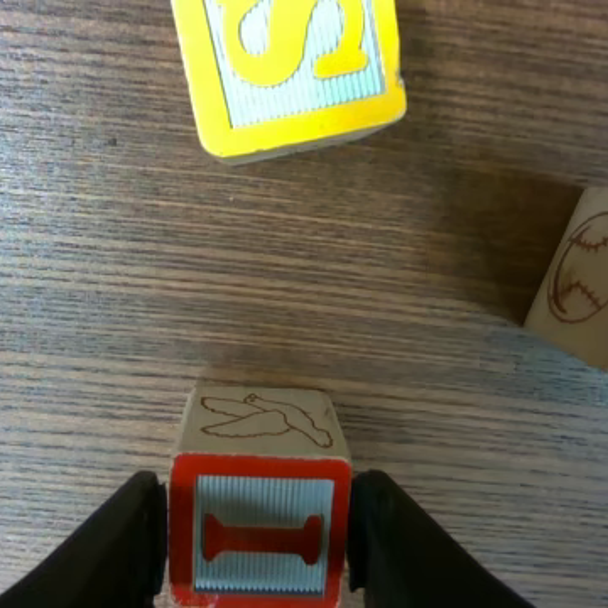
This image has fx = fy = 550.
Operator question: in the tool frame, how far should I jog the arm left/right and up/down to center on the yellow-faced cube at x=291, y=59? Move 0.5 centimeters right and 6.9 centimeters up.
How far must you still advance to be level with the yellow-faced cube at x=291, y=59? 1.4 centimeters or so.
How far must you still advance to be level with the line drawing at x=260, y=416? 1.3 centimeters or so.
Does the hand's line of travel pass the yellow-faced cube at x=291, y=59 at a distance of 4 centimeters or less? no
